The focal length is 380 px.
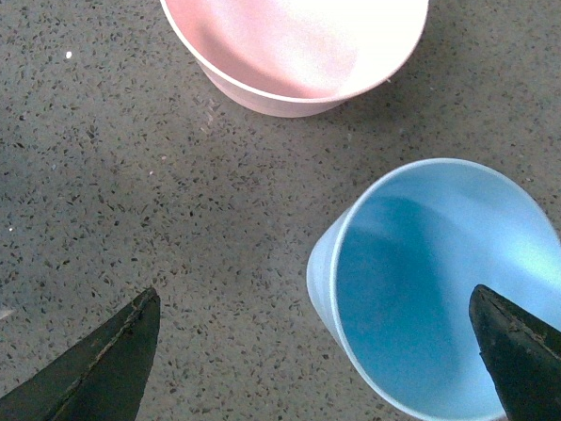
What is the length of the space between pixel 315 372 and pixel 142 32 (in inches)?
7.53

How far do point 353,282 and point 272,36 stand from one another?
0.135m

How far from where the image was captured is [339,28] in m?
0.200

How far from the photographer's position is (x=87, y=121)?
18.1 centimetres

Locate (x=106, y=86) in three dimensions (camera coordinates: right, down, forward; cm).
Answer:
(-8.6, -6.2, 18.6)

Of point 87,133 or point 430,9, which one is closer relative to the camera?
point 87,133

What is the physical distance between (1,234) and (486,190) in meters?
0.199

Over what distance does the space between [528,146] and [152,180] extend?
0.694ft

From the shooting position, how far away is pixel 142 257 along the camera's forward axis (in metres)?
0.174

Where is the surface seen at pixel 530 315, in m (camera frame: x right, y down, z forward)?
(0.057, 0.024, 0.085)

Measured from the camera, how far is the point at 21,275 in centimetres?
16.5

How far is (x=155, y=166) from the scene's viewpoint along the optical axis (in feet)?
0.599

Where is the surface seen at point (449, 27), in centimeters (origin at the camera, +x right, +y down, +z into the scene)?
(10.1, -10.9, 22.2)

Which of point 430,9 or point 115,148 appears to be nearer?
point 115,148

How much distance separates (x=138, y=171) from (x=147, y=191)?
0.42 inches

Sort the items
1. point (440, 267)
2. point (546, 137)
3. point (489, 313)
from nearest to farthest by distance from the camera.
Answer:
1. point (489, 313)
2. point (440, 267)
3. point (546, 137)

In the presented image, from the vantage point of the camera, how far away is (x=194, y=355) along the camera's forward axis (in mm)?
171

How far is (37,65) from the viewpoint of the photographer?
0.182 meters

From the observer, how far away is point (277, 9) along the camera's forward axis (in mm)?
202

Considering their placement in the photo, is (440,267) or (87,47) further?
(87,47)

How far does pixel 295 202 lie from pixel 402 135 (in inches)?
2.83

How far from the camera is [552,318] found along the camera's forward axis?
11.3 cm

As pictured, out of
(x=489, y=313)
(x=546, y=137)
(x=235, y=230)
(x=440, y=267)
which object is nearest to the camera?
(x=489, y=313)
